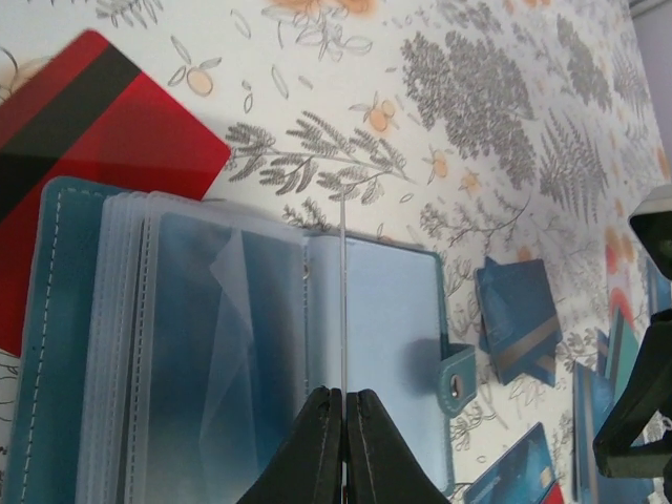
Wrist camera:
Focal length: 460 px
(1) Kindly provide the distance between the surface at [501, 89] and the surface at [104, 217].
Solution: 27.5 centimeters
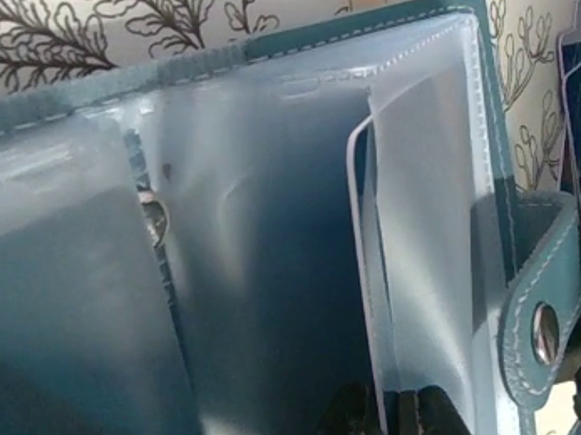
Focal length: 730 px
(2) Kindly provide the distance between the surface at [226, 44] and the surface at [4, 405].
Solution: 4.7 centimeters
